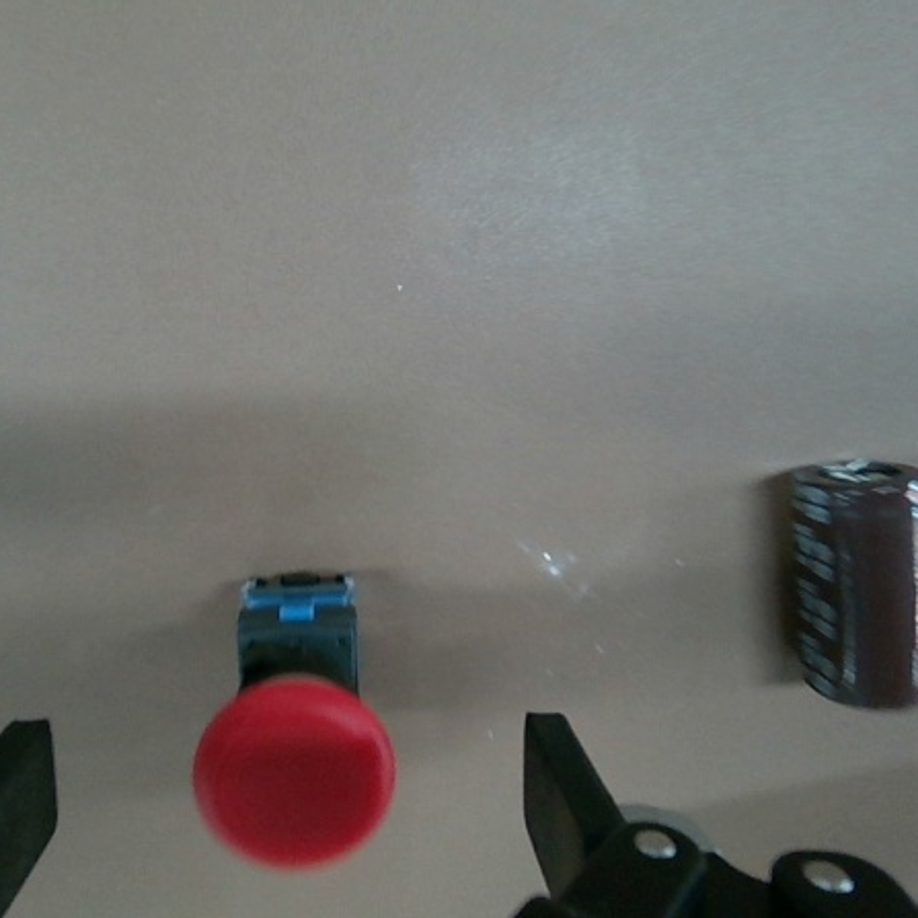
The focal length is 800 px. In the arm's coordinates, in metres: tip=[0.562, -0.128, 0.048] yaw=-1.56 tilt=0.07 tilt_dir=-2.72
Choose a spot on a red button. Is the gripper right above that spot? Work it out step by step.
Red button: pixel (292, 771)
Where the gripper would land: (293, 734)
Gap right in the image ≈ 0.000 m
Gap up in the image ≈ 0.000 m
Image right, in the arm's axes = (cos(yaw), sin(yaw)) = (cos(-1.56), sin(-1.56)) = (0.011, -1.000)
Image up, in the arm's axes = (-sin(yaw), cos(yaw)) = (1.000, 0.011)
Move = gap right × image right + gap up × image up = 0.000 × (0.011, -1.000) + 0.000 × (1.000, 0.011) = (0.000, 0.000) m
New position = tip + move = (0.562, -0.128) + (0.000, 0.000) = (0.562, -0.128) m
Distance to move = √(0.000² + 0.000²) = 0.000 m
Lined up (within 0.02 m)? 0.000 < 0.02, so yes
